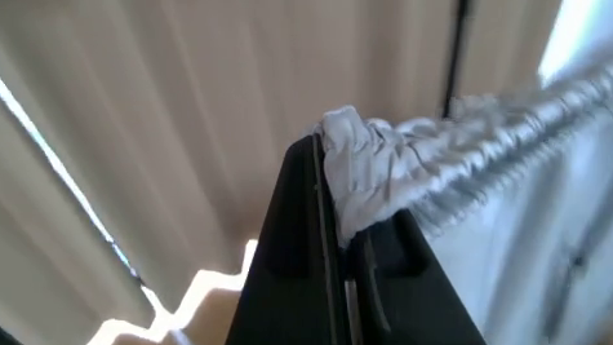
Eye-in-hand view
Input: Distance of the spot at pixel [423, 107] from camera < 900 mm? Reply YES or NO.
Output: NO
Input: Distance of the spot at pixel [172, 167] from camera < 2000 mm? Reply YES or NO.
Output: YES
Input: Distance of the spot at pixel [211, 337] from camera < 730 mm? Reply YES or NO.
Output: NO
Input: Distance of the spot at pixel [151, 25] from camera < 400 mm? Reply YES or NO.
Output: NO
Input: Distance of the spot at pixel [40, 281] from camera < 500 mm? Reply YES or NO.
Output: NO
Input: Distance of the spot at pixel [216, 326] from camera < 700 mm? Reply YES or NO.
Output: NO
